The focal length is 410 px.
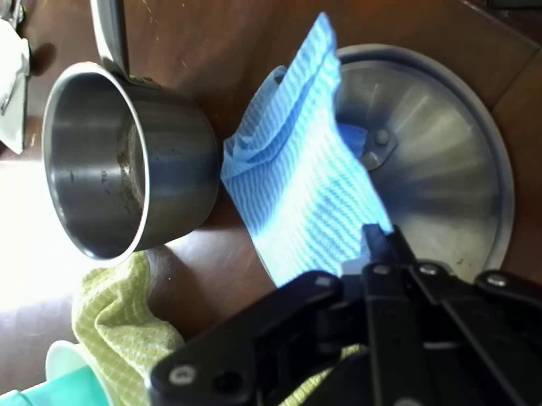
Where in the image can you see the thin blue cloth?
(310,175)

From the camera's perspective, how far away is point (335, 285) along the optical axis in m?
0.117

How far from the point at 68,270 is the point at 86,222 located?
0.224m

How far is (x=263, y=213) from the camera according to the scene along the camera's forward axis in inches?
11.66

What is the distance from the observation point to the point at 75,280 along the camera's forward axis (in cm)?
56.4

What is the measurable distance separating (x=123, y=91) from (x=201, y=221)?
12.3 cm

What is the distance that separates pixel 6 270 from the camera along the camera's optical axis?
0.718 m

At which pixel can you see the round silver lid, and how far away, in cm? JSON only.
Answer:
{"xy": [440, 170], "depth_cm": 24.1}

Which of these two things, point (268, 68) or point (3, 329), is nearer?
point (268, 68)

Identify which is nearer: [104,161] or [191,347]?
[191,347]

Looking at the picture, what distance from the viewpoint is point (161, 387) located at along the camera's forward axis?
0.272ft

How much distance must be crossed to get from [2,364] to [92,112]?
63.2 cm

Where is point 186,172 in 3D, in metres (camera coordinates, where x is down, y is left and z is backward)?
(-0.023, 0.063, -0.319)

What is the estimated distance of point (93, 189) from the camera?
0.408 metres

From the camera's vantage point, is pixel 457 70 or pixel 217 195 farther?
pixel 217 195

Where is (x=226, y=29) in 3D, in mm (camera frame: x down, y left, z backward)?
(-140, 36, -340)

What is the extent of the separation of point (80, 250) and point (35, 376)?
46.7cm

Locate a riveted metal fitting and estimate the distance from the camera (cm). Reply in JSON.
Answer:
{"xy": [381, 148], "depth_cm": 26.3}

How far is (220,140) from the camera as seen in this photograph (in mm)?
360

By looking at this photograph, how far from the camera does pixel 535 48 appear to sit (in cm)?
20.4
